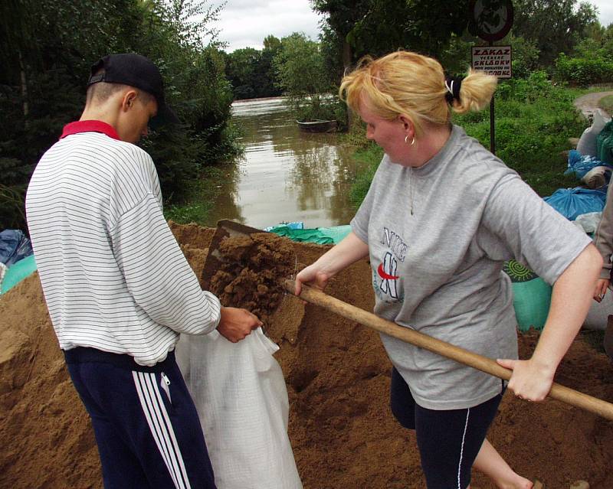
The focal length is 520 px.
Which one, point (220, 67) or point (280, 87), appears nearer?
point (220, 67)

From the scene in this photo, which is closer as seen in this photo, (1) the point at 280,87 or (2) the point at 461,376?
(2) the point at 461,376

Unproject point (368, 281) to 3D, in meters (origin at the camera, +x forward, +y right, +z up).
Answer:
(3.40, 0.41, -0.24)

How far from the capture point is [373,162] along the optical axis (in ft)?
31.9

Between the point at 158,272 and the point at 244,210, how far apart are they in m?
6.36

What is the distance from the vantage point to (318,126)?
16.3 m

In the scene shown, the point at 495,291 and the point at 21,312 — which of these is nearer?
the point at 495,291

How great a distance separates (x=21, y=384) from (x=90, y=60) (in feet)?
17.4

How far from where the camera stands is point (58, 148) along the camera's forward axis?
1.45 m

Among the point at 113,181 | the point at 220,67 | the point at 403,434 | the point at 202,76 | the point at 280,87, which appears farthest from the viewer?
the point at 280,87

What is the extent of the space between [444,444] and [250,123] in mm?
21156

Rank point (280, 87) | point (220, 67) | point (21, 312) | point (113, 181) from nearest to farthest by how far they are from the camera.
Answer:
point (113, 181), point (21, 312), point (220, 67), point (280, 87)

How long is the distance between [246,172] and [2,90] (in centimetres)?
541

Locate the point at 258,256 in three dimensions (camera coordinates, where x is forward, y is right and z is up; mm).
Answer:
(2088, -193, -49)

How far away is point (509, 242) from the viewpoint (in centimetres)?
132

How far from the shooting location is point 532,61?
75.5 ft

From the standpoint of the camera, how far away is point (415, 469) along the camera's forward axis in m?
2.42

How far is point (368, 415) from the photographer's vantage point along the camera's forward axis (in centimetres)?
271

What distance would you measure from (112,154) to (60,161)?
147 millimetres

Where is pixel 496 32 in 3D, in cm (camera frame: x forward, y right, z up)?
(445, 163, 182)

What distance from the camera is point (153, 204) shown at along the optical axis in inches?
56.6

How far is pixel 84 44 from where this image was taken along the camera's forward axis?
21.4ft

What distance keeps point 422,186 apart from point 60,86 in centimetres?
610
